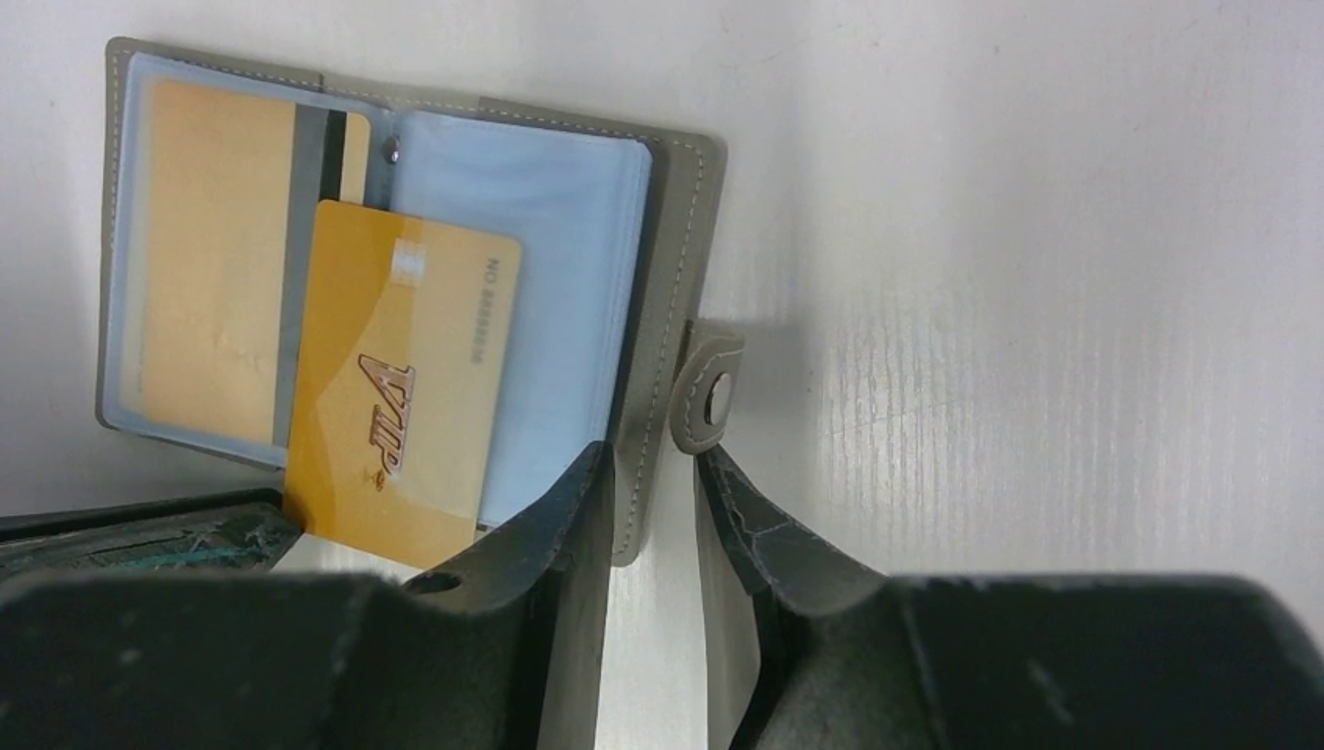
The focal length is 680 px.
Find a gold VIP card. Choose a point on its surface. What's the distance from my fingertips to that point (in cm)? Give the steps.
Where the fingertips would meet: at (651, 453), depth ≈ 15.0 cm
Gold VIP card: at (411, 277), depth ≈ 15.9 cm
Ahead = object depth - fingertip depth = 15.9 - 15.0 = 0.9 cm
Right of the fingertips ≈ -5.7 cm
Down from the fingertips ≈ -4.0 cm
Total distance = sqrt(ahead^2 + right^2 + down^2) = sqrt(0.9^2 + (-5.7)^2 + (-4.0)^2) = 7.0 cm
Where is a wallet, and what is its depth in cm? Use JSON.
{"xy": [600, 188], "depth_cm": 14.8}
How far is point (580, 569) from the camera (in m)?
0.087
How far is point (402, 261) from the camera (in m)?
0.158
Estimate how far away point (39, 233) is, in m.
0.188
